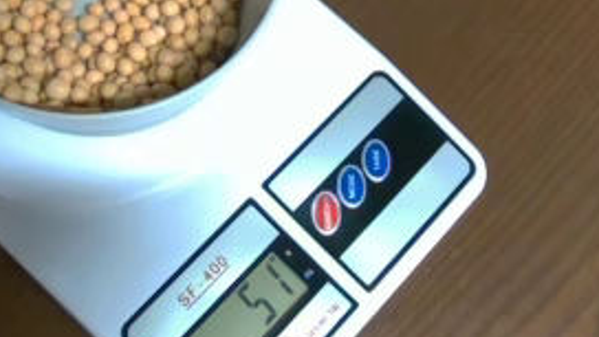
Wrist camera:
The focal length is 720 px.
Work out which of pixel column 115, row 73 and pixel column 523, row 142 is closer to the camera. pixel column 115, row 73
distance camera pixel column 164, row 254 0.246 meters
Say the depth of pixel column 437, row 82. 0.314 meters
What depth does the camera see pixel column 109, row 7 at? 0.246 meters
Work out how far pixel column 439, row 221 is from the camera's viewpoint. 0.278 meters
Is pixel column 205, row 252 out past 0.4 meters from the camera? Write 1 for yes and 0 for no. 0
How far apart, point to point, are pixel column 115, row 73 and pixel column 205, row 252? 0.069 meters
